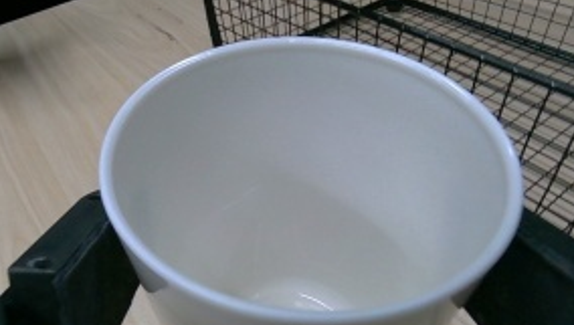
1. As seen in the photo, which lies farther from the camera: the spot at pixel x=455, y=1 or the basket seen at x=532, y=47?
the spot at pixel x=455, y=1
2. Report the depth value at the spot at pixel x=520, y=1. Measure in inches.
16.5 in
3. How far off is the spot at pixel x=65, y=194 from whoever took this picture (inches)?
10.9 in
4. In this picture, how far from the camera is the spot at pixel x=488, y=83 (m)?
0.331 m
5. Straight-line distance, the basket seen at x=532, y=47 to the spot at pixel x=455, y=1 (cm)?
9.8 cm
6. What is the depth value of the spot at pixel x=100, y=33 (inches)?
18.0 in
